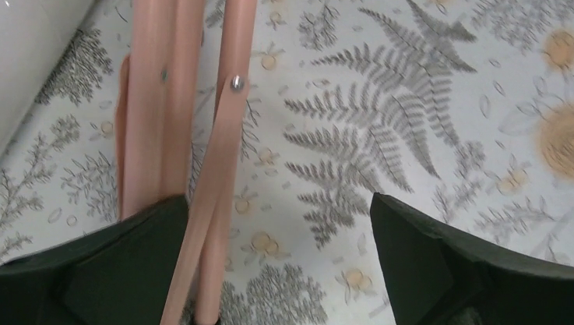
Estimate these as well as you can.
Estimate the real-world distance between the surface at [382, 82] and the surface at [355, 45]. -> 1.1 in
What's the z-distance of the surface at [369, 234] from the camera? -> 7.9 in
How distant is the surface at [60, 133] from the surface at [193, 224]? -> 4.9 in
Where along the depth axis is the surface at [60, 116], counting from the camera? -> 8.1 in
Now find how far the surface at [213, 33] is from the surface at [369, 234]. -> 6.1 in
